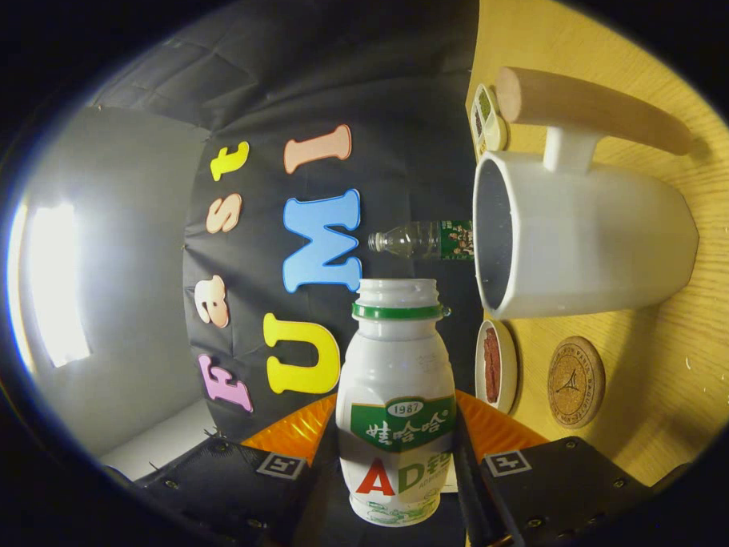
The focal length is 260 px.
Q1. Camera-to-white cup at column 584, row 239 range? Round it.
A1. About 6cm from the camera.

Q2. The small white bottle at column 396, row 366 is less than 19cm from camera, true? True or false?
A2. True

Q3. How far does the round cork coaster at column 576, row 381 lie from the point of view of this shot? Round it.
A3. I'd say 12cm.

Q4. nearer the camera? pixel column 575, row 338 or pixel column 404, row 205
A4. Pixel column 575, row 338, I think.

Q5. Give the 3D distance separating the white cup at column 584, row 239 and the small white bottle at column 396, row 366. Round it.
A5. That's roughly 8cm.

